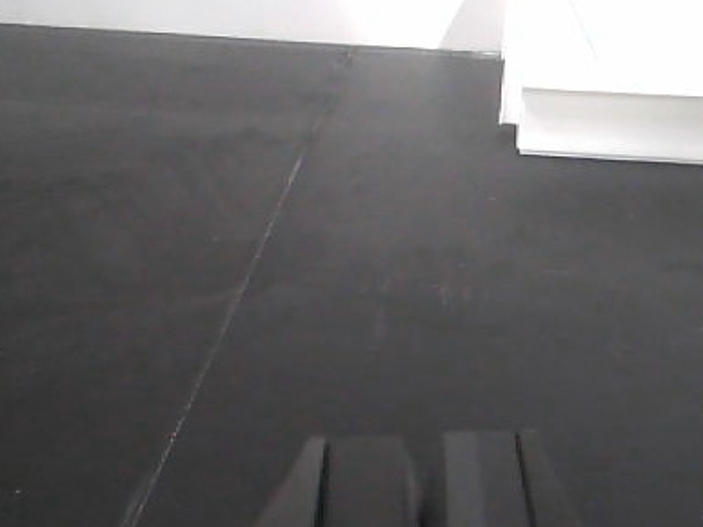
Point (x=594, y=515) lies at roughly 30.5 cm from the camera.
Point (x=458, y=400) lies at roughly 35.9 cm from the camera.
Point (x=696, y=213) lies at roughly 49.2 cm from the camera.
